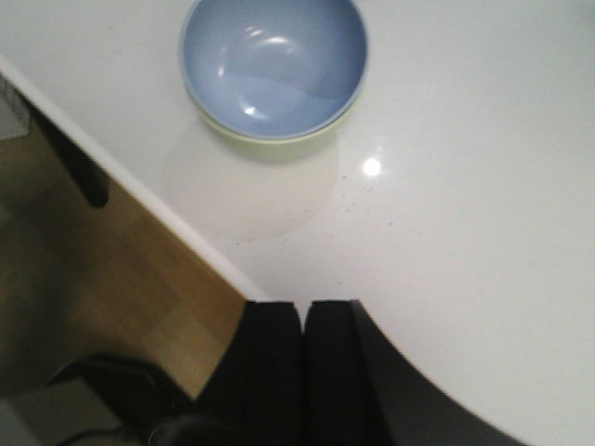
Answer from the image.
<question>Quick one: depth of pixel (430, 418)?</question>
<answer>0.072 m from the camera.</answer>
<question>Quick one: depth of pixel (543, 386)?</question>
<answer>0.300 m from the camera.</answer>
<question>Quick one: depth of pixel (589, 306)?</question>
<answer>0.325 m from the camera.</answer>
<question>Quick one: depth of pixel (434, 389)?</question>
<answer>0.079 m from the camera.</answer>
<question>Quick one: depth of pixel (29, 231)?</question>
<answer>1.295 m from the camera.</answer>
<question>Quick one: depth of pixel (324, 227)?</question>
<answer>0.347 m from the camera.</answer>
